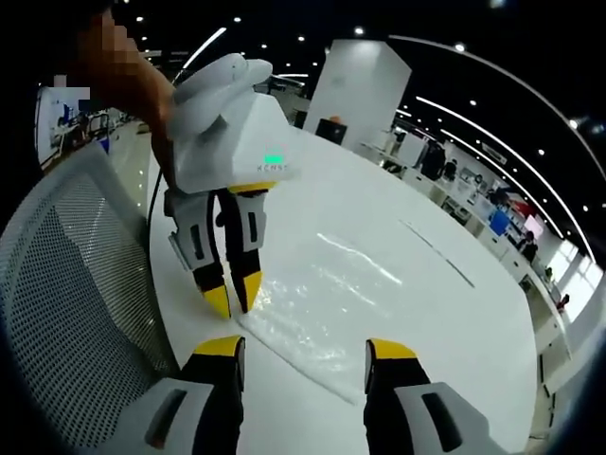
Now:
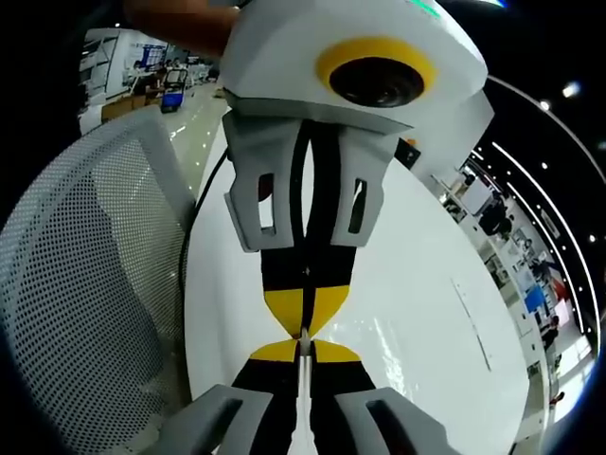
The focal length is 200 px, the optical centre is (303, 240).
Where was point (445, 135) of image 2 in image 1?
[366, 103]
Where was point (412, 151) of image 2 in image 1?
[338, 127]
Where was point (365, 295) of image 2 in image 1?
[317, 249]
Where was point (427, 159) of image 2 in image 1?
[354, 131]
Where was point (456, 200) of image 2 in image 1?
[394, 159]
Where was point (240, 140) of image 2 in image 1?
moved
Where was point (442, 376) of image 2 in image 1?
[427, 301]
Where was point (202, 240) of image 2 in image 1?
[159, 244]
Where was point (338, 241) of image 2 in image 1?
moved
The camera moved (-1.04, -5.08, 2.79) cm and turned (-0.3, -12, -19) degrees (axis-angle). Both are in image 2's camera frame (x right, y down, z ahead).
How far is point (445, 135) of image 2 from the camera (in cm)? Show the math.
In image 1: (366, 103)
Lens distortion: too large to triangulate
Estimated depth ≈ 179.9 cm
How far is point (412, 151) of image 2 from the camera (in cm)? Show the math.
In image 1: (338, 127)
Lens distortion: too large to triangulate
Estimated depth ≈ 199.1 cm
